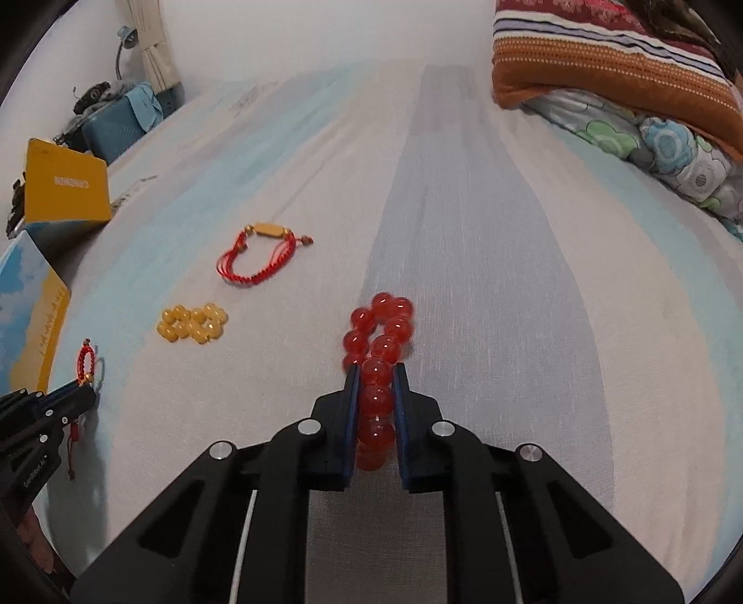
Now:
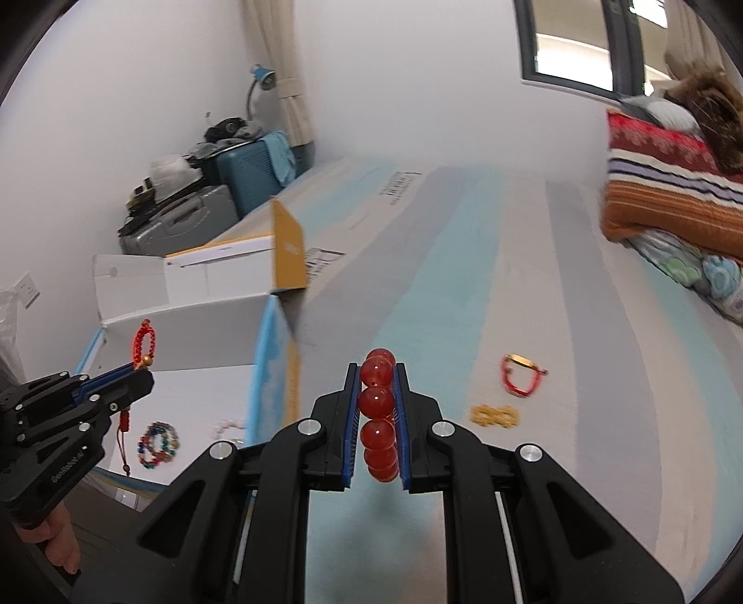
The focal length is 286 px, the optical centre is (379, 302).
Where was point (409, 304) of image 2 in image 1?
[178, 202]
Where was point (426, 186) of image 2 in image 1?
[277, 91]
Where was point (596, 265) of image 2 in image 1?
[473, 122]
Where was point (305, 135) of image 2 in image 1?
[169, 79]
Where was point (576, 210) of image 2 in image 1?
[459, 84]
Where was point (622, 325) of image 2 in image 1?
[505, 174]
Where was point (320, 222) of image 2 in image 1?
[157, 155]
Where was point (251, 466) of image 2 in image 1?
on the gripper
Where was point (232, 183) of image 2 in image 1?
[96, 146]
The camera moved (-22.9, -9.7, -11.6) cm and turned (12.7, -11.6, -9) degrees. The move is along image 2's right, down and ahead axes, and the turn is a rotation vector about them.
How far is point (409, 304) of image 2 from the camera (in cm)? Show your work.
Same point in image 1: (178, 202)
Lens distortion: too large to triangulate
Depth ≈ 47.6 cm
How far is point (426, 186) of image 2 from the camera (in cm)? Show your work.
Same point in image 1: (277, 91)
Lens distortion: too large to triangulate
Depth ≈ 92.7 cm
